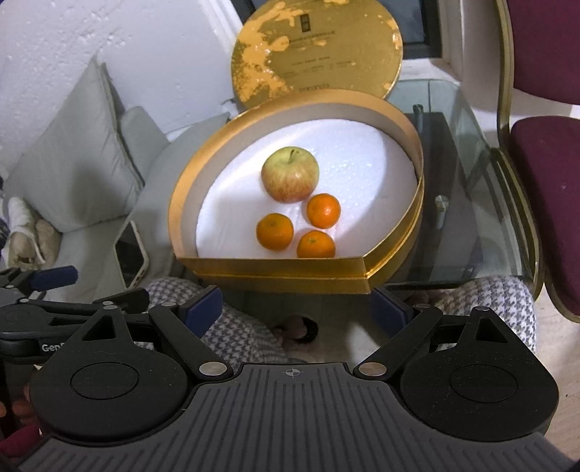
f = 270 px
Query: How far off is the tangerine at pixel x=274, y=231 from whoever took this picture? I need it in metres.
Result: ~0.326 metres
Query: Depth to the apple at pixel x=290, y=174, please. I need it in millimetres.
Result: ~323 millimetres
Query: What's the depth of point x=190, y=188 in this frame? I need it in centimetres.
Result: ~40.8 centimetres
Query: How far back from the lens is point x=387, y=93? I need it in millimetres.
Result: ~422 millimetres
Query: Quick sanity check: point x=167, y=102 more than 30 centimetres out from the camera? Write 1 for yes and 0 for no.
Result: 1
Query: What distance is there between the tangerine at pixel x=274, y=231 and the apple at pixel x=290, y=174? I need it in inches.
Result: ~2.8 inches
